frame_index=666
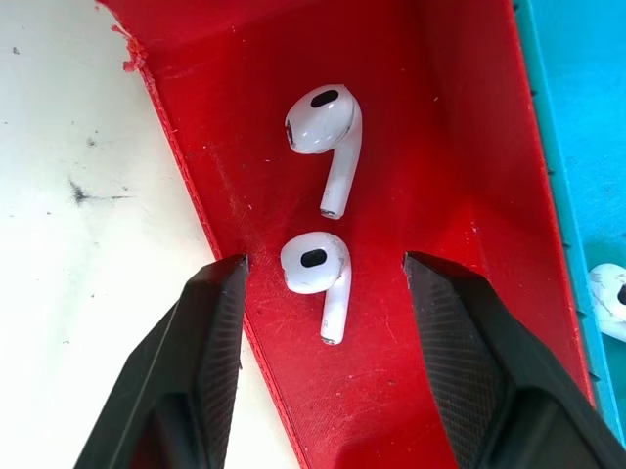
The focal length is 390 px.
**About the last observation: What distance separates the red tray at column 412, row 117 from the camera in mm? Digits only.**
118

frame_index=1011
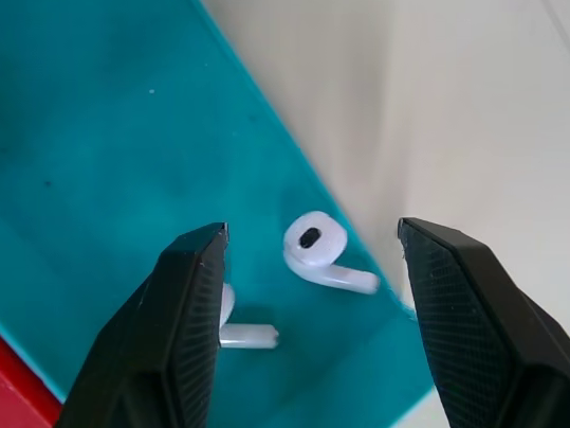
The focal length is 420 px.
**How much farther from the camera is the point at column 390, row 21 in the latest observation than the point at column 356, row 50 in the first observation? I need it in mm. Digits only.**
38

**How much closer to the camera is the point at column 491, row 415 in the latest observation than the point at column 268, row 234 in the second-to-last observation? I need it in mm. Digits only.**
57

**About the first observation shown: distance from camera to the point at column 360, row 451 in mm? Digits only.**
141

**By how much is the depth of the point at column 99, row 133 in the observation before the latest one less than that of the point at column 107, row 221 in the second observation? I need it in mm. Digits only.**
24

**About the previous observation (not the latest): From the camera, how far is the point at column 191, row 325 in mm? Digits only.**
70

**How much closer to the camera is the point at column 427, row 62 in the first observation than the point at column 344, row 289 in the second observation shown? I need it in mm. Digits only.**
33

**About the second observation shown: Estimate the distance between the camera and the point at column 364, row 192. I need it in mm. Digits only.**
153

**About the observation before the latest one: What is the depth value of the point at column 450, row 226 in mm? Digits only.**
125

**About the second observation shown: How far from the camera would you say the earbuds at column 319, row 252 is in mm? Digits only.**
133

